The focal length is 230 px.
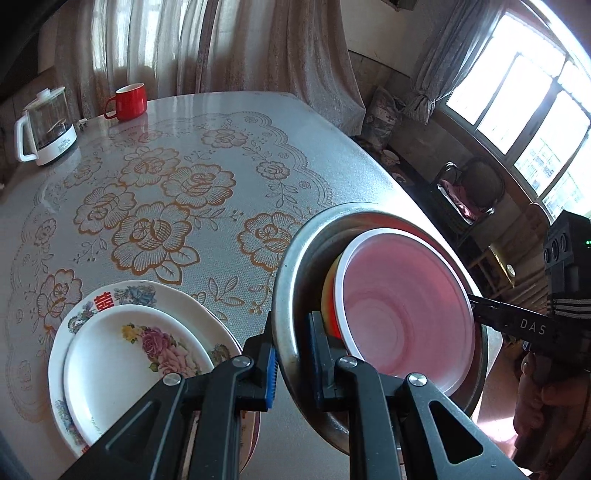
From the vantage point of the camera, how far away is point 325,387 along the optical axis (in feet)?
0.23

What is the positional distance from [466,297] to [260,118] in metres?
0.55

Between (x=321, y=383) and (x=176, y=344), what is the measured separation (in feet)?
0.49

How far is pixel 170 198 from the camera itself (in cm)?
27.9

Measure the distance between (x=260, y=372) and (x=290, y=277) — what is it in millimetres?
49

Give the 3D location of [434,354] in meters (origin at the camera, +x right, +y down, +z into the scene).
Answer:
(0.105, 0.072, 0.135)

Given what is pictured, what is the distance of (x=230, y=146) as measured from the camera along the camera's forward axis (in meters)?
0.38

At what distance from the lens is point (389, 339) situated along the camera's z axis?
148 mm

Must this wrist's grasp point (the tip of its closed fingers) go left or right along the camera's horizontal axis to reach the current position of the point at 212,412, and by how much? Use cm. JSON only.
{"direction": "left", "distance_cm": 2.3}

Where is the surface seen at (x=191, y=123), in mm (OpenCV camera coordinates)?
(-229, -299, 405)

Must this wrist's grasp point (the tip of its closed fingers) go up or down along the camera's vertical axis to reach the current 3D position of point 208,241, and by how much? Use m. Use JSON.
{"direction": "up", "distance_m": 0.055}

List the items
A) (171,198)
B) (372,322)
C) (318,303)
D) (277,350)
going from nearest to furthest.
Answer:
(277,350) < (318,303) < (372,322) < (171,198)

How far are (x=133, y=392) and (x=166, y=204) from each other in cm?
23.9

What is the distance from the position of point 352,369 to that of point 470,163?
7.552 feet

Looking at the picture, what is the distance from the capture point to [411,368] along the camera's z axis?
5.44 inches

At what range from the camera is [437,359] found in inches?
5.16

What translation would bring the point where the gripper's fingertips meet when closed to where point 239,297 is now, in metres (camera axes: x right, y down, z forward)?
(-0.056, 0.006, 0.100)

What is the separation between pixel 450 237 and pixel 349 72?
5.235ft

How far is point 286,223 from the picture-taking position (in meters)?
0.30

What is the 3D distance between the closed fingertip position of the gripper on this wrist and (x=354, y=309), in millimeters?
46

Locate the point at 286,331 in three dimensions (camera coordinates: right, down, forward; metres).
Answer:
(-0.003, 0.032, 0.095)

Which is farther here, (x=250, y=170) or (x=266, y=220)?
(x=250, y=170)

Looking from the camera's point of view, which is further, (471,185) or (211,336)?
(471,185)

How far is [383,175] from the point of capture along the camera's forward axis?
0.46 metres

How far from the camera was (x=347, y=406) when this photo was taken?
6.6 centimetres

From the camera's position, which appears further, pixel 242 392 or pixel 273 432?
pixel 273 432

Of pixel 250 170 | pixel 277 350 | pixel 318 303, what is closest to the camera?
pixel 277 350
